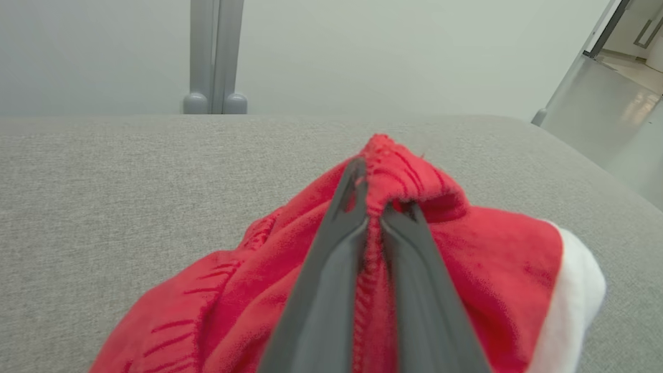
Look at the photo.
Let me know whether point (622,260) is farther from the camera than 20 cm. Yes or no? yes
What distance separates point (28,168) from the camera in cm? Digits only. 25.1
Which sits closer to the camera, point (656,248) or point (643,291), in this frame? point (643,291)
